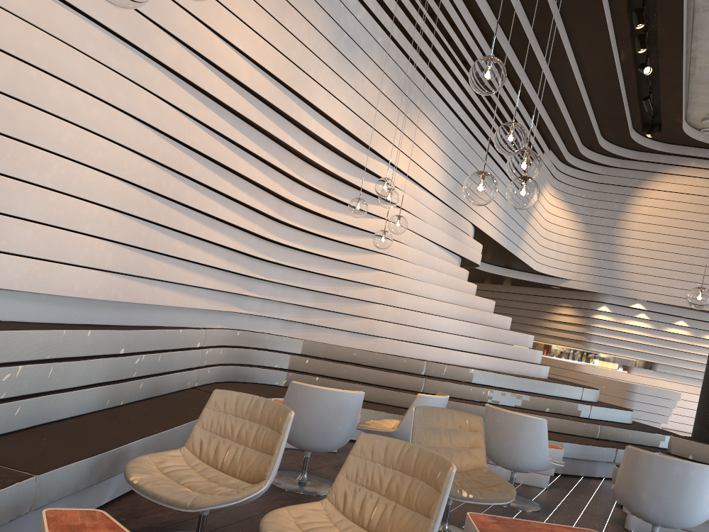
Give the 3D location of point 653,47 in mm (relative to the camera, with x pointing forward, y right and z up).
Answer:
(9923, 4526, 3286)

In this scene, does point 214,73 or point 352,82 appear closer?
point 214,73

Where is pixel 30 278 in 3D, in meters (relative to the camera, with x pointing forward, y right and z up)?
(3.18, -1.65, -0.06)

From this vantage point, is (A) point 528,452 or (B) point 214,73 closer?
(B) point 214,73

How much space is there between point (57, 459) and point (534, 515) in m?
3.54

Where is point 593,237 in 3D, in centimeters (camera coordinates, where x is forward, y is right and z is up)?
(1377, 518, 59)

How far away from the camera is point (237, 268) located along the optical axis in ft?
18.0

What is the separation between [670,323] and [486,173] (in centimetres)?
1251

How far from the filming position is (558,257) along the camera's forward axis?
13.7 m

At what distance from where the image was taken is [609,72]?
406 inches

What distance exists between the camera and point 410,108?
22.4ft

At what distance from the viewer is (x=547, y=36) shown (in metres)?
9.17

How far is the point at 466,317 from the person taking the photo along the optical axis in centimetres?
772

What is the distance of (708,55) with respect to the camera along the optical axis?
393 inches

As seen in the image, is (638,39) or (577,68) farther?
(577,68)

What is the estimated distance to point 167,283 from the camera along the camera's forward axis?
4.51 m

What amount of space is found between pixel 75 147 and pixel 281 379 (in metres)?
3.70

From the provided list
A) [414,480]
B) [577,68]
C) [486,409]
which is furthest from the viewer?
[577,68]

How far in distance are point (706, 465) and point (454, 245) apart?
4.96m

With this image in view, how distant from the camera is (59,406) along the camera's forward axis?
3412mm

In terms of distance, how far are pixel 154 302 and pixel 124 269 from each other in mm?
519

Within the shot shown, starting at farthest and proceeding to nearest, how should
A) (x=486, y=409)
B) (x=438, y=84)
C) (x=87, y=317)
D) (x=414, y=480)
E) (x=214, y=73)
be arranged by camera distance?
(x=438, y=84) > (x=486, y=409) > (x=214, y=73) > (x=87, y=317) > (x=414, y=480)

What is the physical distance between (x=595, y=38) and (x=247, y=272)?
6595 mm
